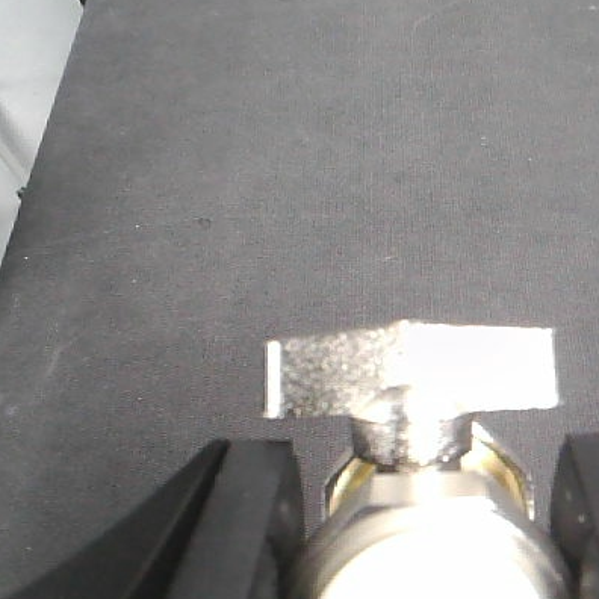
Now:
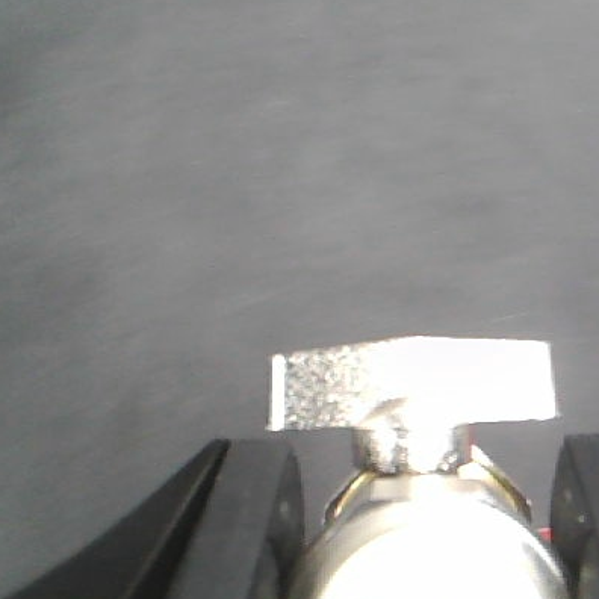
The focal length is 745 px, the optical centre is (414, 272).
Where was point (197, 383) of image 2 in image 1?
hidden
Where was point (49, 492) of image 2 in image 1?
out of view
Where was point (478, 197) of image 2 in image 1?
[591, 314]
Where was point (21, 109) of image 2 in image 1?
[106, 160]
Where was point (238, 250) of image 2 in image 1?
hidden
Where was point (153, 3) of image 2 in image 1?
[249, 50]
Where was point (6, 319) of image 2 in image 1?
[76, 407]
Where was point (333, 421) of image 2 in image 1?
moved
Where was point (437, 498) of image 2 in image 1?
moved
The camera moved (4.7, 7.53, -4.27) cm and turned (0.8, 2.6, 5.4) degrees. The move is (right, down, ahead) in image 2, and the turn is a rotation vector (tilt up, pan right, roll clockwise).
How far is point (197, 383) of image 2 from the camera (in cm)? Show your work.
Match in image 1: hidden, so can't triangulate
Estimated depth ≈ 44.8 cm
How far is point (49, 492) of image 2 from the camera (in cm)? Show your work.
Match in image 1: out of view, so can't triangulate
Estimated depth ≈ 39.8 cm
